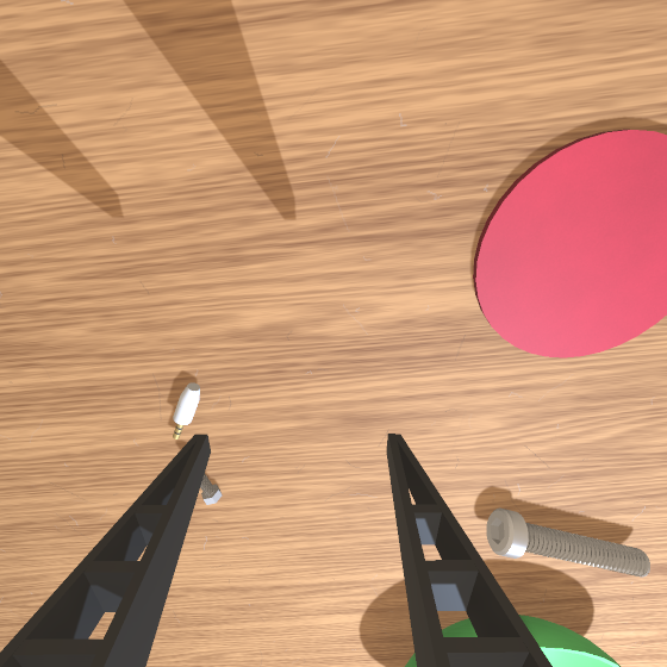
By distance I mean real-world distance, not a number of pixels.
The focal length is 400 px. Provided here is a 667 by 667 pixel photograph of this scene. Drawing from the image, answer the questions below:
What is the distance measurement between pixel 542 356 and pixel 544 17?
0.430 feet

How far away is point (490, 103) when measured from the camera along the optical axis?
0.455 ft

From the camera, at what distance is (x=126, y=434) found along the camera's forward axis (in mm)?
211

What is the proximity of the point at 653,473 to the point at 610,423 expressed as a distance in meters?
0.051

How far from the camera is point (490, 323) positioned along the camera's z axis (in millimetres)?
175

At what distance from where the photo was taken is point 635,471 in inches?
8.80

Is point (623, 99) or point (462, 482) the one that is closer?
point (623, 99)

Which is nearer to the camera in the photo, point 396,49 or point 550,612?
point 396,49

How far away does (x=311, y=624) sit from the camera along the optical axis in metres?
0.301

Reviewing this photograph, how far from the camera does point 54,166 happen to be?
0.149m

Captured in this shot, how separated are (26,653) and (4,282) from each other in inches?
6.09

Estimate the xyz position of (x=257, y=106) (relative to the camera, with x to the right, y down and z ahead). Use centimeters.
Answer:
(-2.6, -7.9, 13.9)

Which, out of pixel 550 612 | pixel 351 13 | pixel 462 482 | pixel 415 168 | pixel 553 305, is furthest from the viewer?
pixel 550 612

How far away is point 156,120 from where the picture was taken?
5.58 inches

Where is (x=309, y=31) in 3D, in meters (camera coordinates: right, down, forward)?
(-0.008, -0.098, 0.129)

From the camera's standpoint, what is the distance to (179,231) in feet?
0.526

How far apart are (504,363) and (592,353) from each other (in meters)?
0.038

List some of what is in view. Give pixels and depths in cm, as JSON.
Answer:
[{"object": "bolt", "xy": [560, 544], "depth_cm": 22.7}, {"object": "plug", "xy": [186, 407], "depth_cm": 19.1}, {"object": "coaster", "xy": [579, 247], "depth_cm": 15.9}]
